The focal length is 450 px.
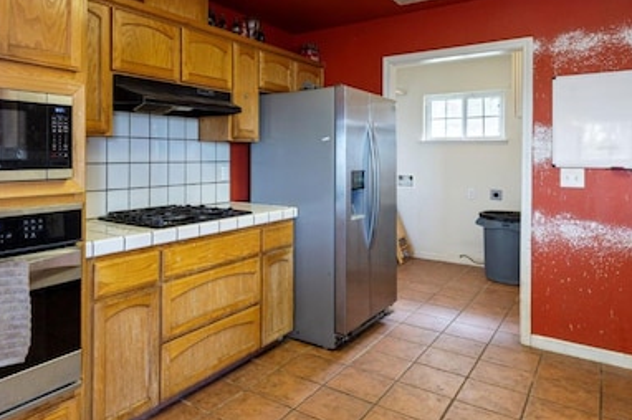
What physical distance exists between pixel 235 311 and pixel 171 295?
53cm

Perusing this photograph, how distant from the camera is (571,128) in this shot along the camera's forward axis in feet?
10.3

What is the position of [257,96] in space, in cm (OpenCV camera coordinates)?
(-43, -80, 307)

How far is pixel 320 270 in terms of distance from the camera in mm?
3071

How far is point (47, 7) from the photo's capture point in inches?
57.9

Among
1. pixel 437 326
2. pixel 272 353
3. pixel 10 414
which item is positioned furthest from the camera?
pixel 437 326

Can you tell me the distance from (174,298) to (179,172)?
104 centimetres

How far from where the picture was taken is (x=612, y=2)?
298 cm

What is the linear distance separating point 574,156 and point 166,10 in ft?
8.88

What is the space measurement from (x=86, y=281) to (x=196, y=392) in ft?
3.34

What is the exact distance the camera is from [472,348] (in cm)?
330

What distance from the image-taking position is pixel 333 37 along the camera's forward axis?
12.9 feet

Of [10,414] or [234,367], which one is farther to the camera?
[234,367]

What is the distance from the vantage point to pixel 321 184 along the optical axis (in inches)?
118

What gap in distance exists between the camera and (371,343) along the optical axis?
3.26 m

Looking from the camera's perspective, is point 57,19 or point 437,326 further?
point 437,326

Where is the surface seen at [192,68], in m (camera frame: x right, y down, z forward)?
(-0.74, -0.84, 2.51)

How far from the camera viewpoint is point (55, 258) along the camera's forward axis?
1557 millimetres

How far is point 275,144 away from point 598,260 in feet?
7.14

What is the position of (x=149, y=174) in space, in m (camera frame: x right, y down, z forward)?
(-1.06, -0.23, 2.70)

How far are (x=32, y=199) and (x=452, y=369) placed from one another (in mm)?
2527

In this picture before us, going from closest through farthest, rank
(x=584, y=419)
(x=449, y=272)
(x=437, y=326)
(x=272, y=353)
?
1. (x=584, y=419)
2. (x=272, y=353)
3. (x=437, y=326)
4. (x=449, y=272)

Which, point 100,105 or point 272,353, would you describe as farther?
point 272,353
